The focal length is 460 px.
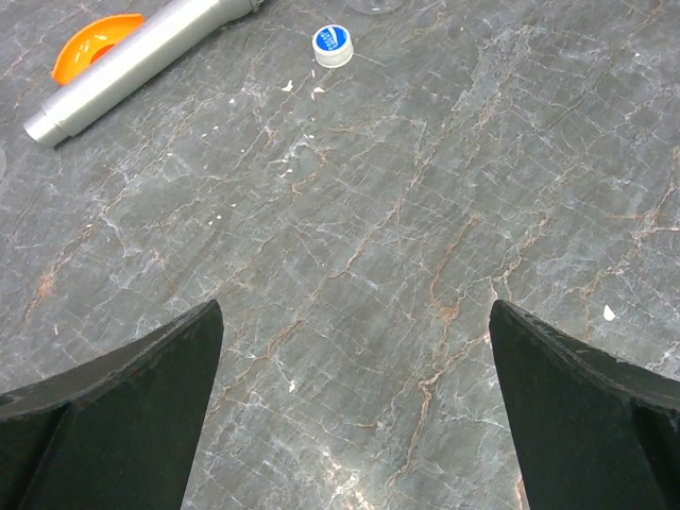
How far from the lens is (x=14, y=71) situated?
1.380ft

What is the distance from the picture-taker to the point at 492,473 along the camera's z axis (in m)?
0.25

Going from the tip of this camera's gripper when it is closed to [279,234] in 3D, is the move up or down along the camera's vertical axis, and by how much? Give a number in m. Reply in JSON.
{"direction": "up", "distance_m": 0.033}

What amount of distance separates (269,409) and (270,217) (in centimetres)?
12.9

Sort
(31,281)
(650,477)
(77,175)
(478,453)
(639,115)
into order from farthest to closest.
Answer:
(77,175), (31,281), (639,115), (478,453), (650,477)

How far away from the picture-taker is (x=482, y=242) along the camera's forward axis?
29.4 cm

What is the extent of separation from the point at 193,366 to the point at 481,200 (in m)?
0.23

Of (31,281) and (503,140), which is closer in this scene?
(503,140)

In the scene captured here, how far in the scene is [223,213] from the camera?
1.097 feet

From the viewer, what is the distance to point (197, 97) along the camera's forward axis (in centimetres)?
37.5

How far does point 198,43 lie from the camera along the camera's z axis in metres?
0.38

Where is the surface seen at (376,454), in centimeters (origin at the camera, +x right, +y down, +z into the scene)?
(2.1, 11.5, 26.3)

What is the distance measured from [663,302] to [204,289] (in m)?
0.29

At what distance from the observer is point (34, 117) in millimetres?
360

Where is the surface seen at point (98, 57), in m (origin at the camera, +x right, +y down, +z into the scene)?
(-0.188, -0.154, 0.366)

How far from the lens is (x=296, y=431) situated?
0.28 meters

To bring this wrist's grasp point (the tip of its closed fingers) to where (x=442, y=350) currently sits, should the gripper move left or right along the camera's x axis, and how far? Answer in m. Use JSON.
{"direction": "right", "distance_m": 0.057}

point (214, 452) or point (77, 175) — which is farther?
point (77, 175)

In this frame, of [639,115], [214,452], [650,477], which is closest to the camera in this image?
[650,477]

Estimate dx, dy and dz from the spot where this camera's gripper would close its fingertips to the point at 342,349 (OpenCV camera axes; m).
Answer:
(-0.003, 0.040, 0.137)

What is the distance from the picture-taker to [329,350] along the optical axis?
0.29m

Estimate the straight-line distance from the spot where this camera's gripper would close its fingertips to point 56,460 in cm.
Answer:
9.3

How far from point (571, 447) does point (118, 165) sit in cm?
36.7

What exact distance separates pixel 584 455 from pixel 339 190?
10.12 inches

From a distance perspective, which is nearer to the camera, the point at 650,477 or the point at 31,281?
the point at 650,477

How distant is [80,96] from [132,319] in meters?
0.18

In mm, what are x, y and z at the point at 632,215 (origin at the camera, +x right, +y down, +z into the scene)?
(187, -25, 283)
